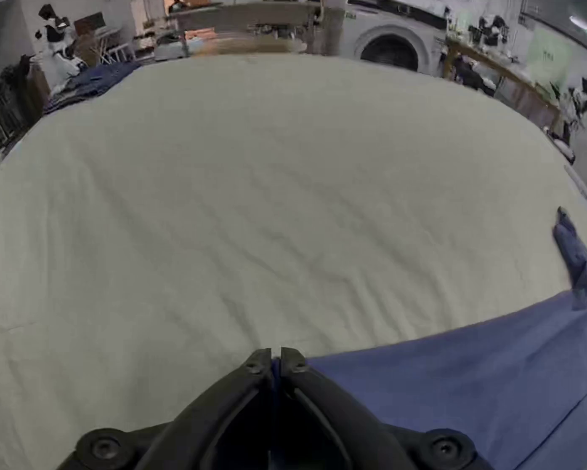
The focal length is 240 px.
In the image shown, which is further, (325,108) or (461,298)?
(325,108)

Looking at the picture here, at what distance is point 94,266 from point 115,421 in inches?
5.09

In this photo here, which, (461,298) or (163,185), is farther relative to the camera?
(163,185)

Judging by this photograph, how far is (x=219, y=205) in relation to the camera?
0.207 metres

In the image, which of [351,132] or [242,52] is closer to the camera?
[351,132]

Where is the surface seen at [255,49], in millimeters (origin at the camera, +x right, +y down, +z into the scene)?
(-200, -1129, 1161)

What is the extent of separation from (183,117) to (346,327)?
13.69 inches

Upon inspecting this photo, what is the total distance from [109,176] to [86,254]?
0.362 ft

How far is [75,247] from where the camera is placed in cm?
16.6

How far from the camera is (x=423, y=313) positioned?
0.163 m

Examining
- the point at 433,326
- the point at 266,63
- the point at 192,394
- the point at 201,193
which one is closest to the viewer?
the point at 192,394

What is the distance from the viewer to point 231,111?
12.55 inches

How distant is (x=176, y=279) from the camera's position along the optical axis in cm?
16.2

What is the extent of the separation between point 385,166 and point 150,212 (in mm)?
257

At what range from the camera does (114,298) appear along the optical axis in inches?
5.74

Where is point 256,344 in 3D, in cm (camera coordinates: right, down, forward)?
(-2.3, 7.1, 14.2)

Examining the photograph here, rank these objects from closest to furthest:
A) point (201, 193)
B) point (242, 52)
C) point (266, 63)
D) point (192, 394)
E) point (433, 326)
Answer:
point (192, 394) → point (433, 326) → point (201, 193) → point (266, 63) → point (242, 52)

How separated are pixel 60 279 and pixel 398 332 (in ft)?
0.950

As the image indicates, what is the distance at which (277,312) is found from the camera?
15.6cm

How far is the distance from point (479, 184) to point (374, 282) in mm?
252

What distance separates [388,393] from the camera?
0.109m

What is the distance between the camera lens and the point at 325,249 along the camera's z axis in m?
0.189

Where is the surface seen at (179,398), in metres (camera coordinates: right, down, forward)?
(-0.070, 0.102, 0.115)
